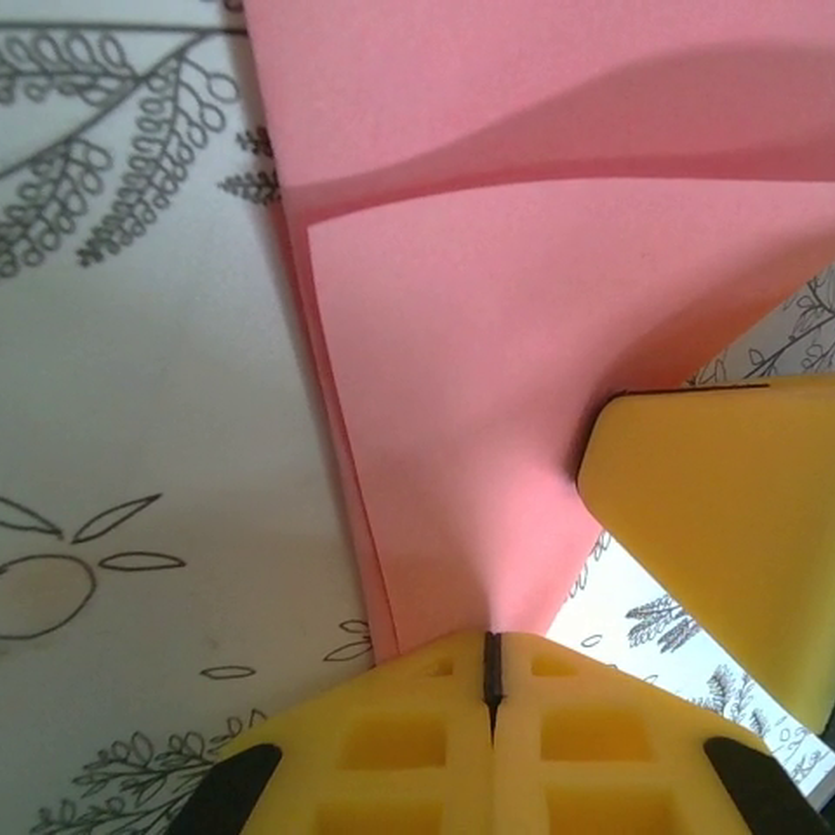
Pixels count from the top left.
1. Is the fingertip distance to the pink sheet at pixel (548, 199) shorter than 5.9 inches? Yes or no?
yes
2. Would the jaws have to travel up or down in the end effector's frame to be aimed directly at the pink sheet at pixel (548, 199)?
up
